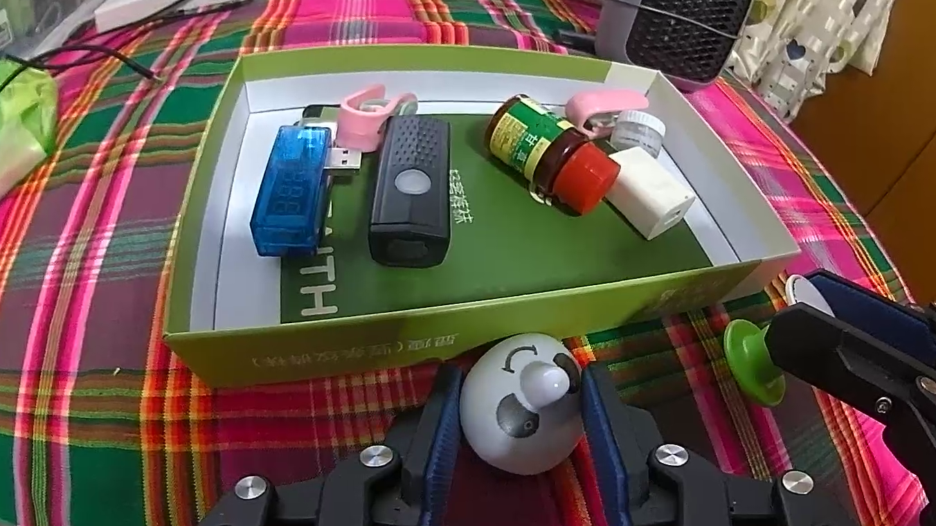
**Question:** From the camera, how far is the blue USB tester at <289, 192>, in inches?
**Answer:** ~4.8 in.

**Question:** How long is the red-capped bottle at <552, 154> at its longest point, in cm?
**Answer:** ~5.9 cm.

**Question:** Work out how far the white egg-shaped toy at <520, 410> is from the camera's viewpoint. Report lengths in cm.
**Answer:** ~10.7 cm.

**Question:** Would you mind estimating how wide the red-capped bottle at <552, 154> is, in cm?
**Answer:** ~3.1 cm.

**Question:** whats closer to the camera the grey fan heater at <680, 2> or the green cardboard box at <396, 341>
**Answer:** The green cardboard box.

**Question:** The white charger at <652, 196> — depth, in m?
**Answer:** ~0.180 m.

